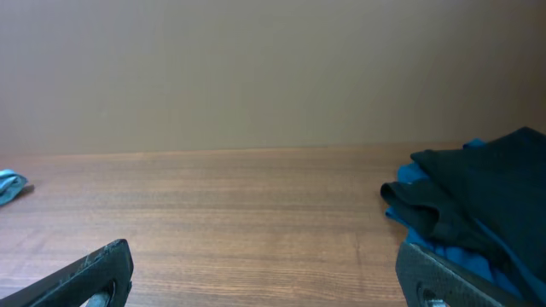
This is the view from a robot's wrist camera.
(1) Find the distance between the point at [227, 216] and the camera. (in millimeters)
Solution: 422mm.
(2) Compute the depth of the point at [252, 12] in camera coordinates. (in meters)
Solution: 0.513m.
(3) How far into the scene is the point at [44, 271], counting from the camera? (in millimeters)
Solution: 349mm.
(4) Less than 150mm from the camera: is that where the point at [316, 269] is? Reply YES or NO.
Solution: NO.
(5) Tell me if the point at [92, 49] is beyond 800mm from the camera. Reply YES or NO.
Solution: NO.
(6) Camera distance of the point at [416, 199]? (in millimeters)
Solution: 373mm.
